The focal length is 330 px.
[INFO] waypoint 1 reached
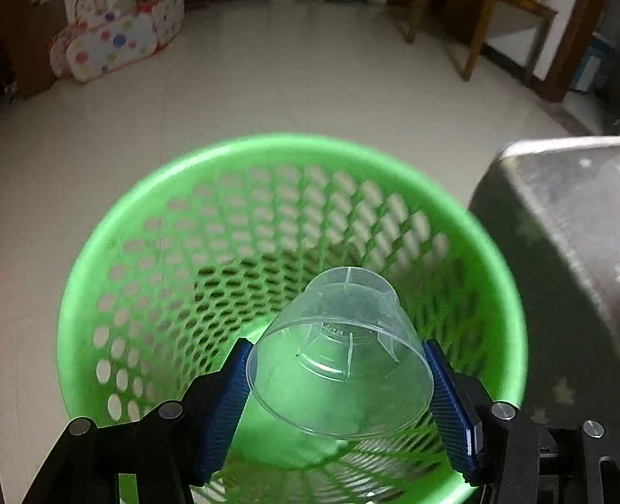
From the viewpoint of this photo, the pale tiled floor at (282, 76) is 1.73m away.
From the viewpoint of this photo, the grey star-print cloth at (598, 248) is 0.18m away.
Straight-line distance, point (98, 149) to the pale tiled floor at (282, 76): 1.09m.
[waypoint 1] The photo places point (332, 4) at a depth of 3.13m.
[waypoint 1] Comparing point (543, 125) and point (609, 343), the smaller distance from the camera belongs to point (609, 343).
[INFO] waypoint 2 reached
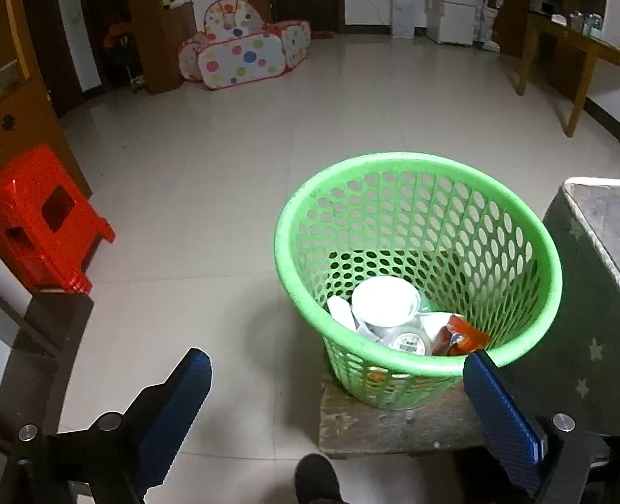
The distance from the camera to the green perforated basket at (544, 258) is 0.24m.
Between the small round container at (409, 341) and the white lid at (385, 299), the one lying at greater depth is the white lid.
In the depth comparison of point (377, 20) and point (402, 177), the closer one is point (402, 177).
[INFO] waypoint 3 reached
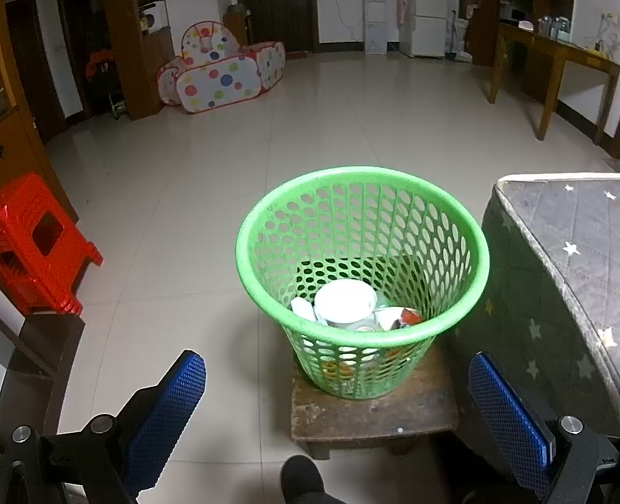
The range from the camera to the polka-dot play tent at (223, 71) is 2.40m.
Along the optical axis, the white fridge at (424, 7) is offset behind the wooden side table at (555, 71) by 1.71m.
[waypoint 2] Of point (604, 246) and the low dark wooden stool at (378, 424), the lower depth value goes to point (604, 246).
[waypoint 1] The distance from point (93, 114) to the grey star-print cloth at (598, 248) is 2.16m.
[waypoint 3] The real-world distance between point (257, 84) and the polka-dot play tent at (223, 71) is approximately 0.33m.
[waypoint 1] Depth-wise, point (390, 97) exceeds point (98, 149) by 0.36m.
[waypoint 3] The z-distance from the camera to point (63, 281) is 1.01m.
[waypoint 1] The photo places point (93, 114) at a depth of 1.51m.
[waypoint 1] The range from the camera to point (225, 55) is 1.95m.
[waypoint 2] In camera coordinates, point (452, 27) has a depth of 3.25m.
